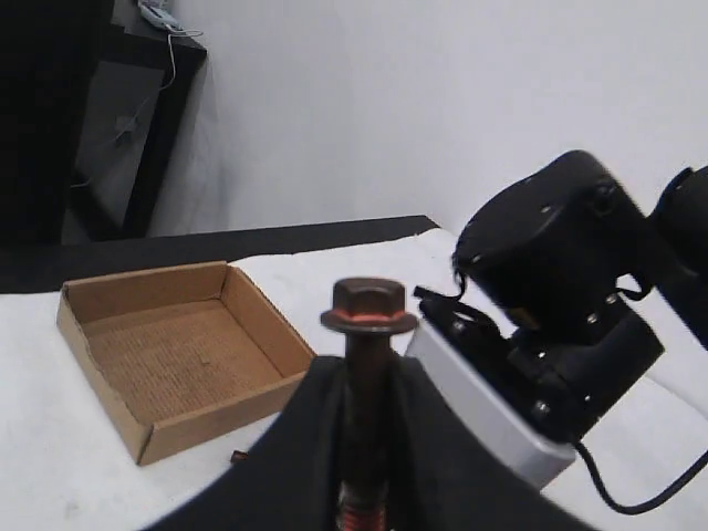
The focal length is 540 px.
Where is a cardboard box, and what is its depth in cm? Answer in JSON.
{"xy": [188, 356], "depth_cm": 46.5}
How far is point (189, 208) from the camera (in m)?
1.492
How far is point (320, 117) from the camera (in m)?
1.125
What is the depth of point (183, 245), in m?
0.605
